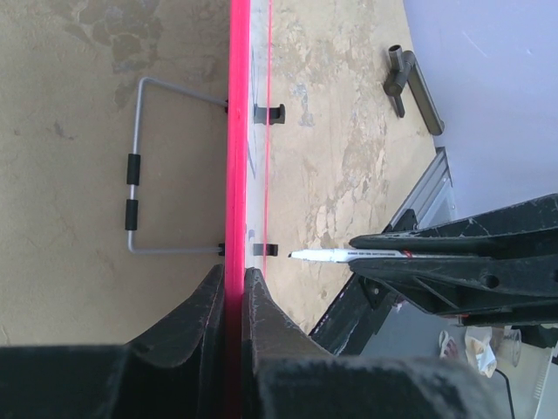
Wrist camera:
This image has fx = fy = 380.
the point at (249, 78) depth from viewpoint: 0.11 metres
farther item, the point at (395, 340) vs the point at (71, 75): The point at (395, 340)
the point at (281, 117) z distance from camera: 0.43 metres
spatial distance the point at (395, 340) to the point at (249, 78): 0.67 metres
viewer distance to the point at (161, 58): 0.34 metres
